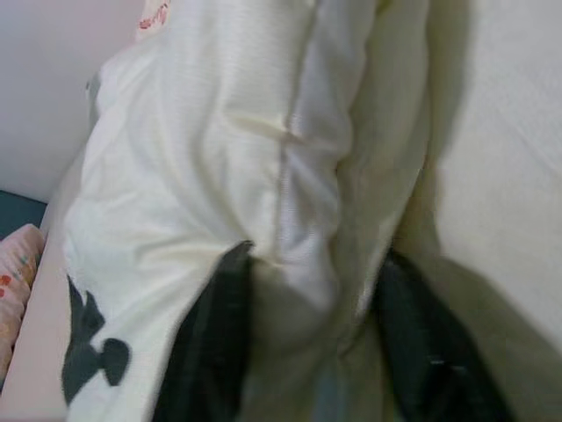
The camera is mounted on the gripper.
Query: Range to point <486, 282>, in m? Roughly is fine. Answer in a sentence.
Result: The range from the camera to point <486, 282> is 0.09 m.
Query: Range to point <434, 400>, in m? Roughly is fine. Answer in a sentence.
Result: The range from the camera to point <434, 400> is 0.07 m.
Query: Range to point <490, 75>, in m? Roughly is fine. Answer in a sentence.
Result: The range from the camera to point <490, 75> is 0.10 m.
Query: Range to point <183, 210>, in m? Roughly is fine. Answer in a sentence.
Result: The range from the camera to point <183, 210> is 0.11 m.
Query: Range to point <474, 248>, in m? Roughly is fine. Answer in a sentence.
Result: The range from the camera to point <474, 248> is 0.10 m.
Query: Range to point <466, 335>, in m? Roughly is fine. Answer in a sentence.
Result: The range from the camera to point <466, 335> is 0.07 m.
